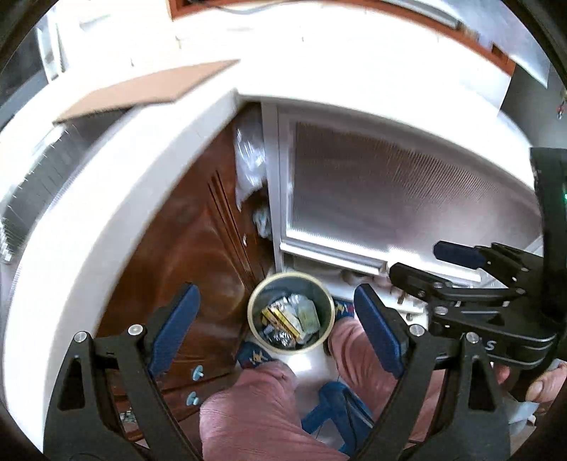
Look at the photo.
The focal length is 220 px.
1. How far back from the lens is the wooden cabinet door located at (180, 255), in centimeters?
23.1 centimeters
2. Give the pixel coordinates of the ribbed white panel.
(389, 191)
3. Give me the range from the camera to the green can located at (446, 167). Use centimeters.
Not visible
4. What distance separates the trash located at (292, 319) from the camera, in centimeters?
67.0 centimeters
